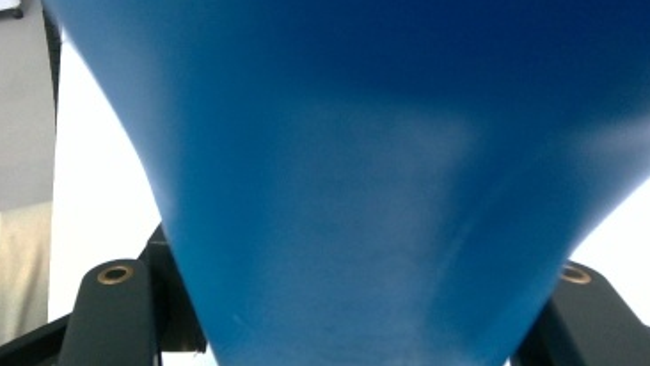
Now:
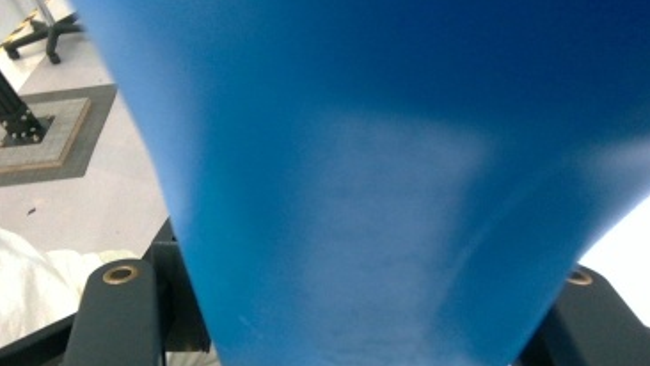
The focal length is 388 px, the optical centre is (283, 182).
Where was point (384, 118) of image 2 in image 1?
moved
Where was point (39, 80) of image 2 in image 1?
out of view
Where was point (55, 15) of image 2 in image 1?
out of view
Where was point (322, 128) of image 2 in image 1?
moved
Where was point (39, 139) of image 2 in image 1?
out of view
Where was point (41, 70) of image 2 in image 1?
out of view
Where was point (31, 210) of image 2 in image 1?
out of view
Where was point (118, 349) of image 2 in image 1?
on the gripper
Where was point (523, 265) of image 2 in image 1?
on the gripper
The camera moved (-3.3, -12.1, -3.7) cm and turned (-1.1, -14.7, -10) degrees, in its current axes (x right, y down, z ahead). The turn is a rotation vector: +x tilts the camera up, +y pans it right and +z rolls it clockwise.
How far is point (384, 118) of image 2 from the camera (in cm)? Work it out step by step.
Match in image 1: it moved, so can't triangulate
Depth by eye ≈ 3.9 cm
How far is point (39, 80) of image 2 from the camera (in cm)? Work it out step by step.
Match in image 1: out of view, so can't triangulate
Depth by eye ≈ 162.3 cm
